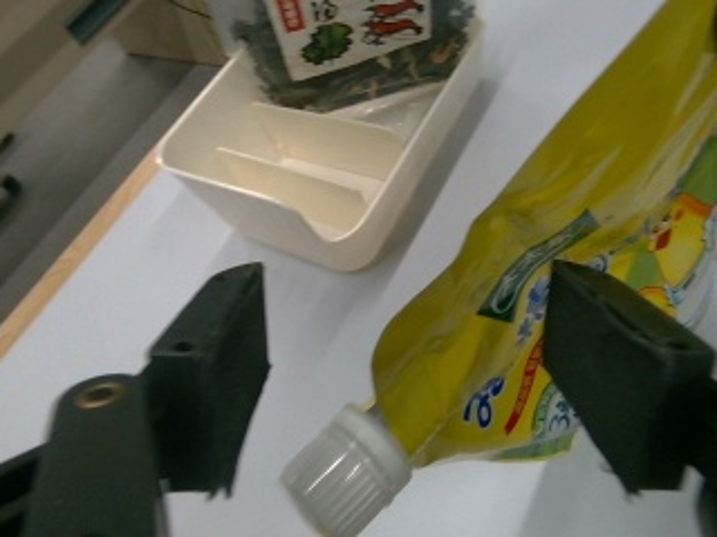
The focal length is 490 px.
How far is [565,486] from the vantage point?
0.233 meters

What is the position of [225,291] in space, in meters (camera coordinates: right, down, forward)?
(-0.025, 0.004, 0.092)

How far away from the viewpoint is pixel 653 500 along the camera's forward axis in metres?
0.221

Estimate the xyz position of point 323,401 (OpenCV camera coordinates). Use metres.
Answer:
(-0.021, 0.080, 0.292)

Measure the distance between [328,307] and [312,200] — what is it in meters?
0.073

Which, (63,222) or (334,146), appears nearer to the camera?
(334,146)

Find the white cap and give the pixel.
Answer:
[348, 477]

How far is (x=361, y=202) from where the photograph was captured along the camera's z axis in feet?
0.982

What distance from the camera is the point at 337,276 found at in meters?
0.335

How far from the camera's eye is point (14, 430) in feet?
1.139

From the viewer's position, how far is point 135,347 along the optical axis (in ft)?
1.162

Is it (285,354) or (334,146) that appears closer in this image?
(285,354)

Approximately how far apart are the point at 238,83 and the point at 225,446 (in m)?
0.326

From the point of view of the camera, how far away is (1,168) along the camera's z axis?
68.32 inches

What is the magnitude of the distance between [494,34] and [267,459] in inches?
15.04

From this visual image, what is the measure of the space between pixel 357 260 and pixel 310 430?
109 millimetres

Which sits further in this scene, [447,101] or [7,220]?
[7,220]

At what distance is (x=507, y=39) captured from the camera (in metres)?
0.410
